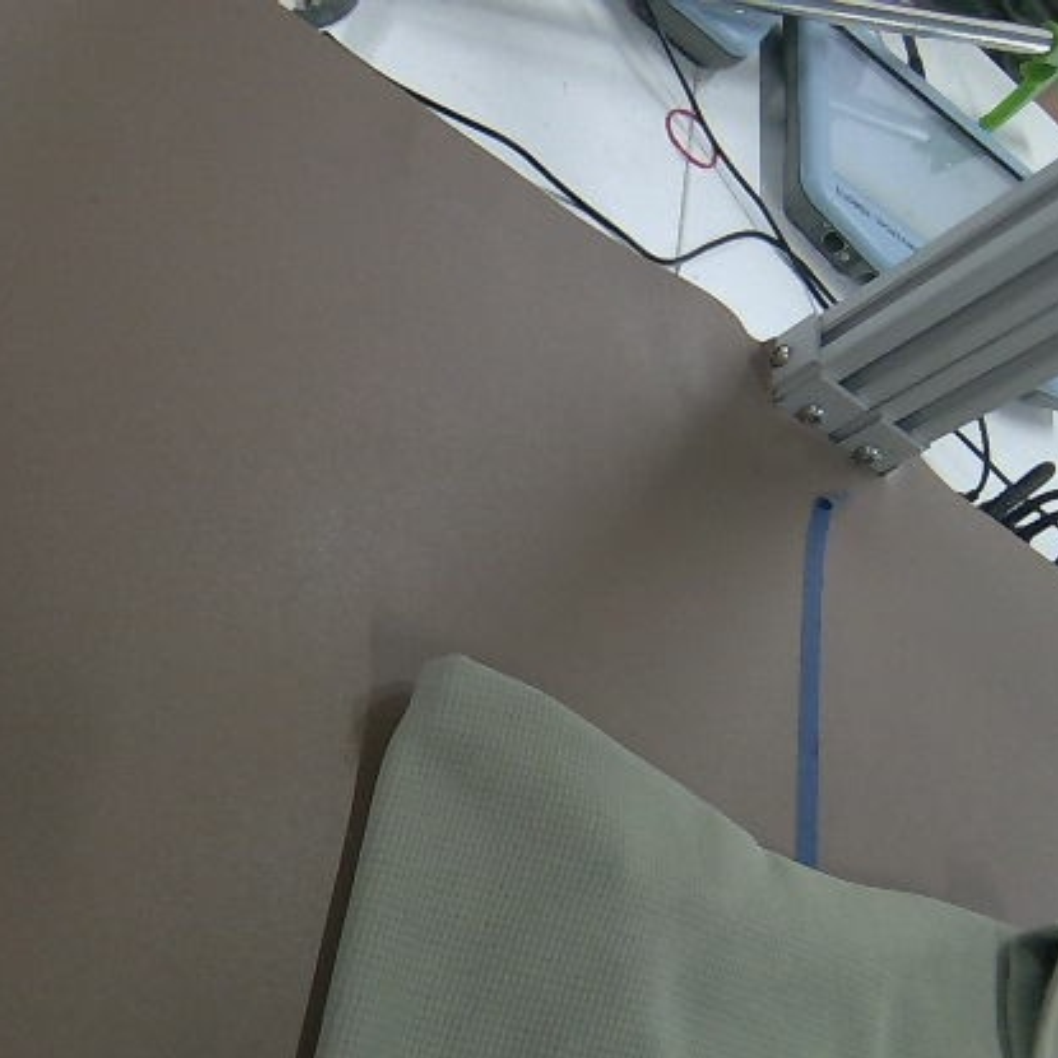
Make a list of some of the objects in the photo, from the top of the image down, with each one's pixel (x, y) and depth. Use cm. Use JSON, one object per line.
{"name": "black cable", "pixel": [1015, 493], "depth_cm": 59.8}
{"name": "blue tape strip", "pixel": [811, 646], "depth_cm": 42.0}

